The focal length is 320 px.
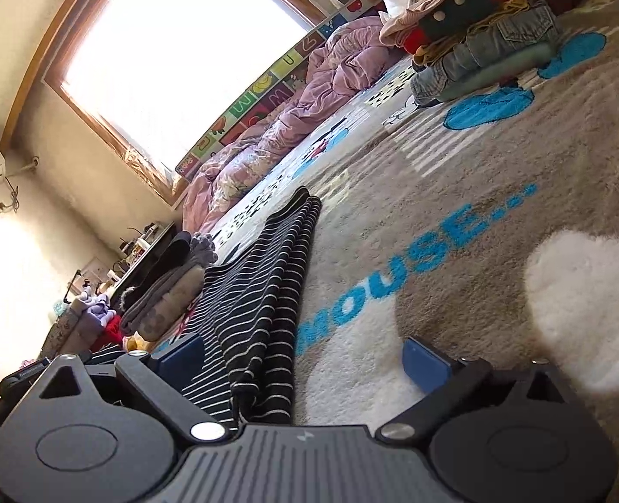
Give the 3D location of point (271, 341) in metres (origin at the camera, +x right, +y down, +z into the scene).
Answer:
(-0.026, 0.063, 0.222)

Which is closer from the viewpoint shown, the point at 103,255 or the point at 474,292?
the point at 474,292

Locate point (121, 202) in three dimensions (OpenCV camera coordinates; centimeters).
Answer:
(-138.5, -37.7, 209.3)

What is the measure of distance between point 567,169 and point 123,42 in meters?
2.402

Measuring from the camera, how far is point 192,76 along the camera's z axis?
5.601 ft

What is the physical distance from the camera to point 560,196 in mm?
126

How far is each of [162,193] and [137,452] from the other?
2260 mm

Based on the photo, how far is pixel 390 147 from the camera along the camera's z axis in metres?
0.396

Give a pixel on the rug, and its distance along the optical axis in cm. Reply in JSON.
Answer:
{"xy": [503, 238], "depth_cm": 14.4}

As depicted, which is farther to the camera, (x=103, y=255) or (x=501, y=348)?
(x=103, y=255)

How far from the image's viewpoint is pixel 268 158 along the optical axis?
4.870 ft

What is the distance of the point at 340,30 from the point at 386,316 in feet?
5.246

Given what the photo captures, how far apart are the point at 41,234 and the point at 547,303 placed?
272.3 centimetres

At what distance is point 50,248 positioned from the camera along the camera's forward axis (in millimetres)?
1834

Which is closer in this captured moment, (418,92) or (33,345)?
(418,92)

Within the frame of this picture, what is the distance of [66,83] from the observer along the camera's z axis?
166.2 cm

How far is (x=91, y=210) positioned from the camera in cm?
214.1

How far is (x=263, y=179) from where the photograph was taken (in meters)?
1.479
